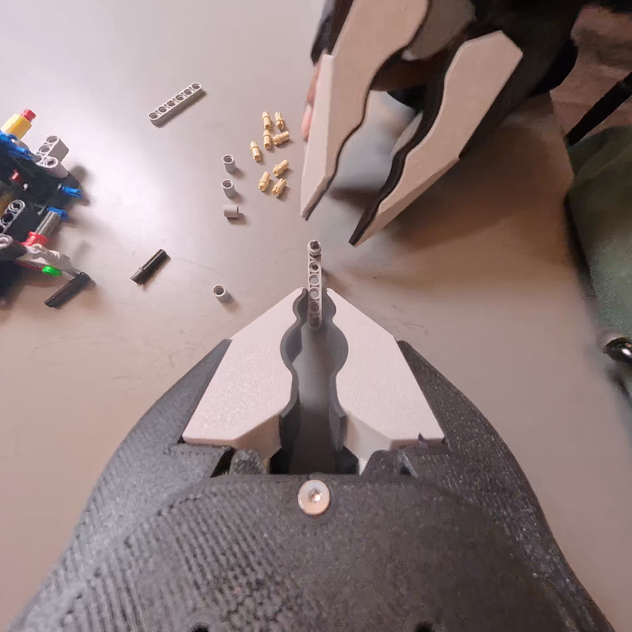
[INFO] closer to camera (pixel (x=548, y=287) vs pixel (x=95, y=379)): Pixel (x=95, y=379).
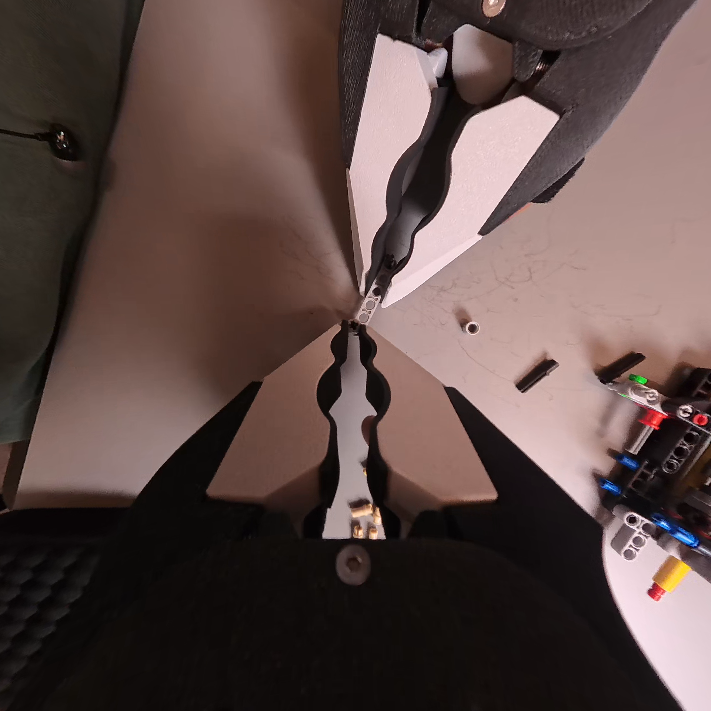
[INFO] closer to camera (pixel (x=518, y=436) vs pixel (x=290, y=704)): Pixel (x=290, y=704).
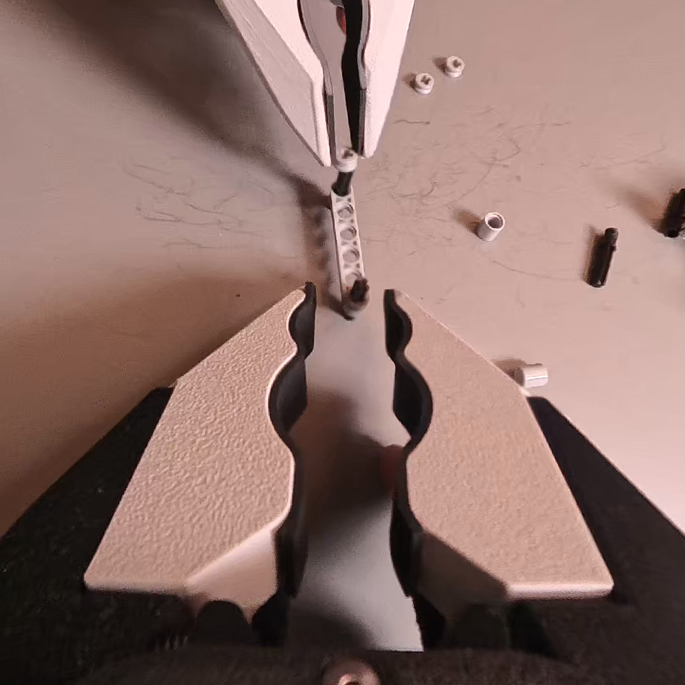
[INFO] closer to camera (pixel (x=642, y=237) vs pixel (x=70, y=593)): Pixel (x=70, y=593).
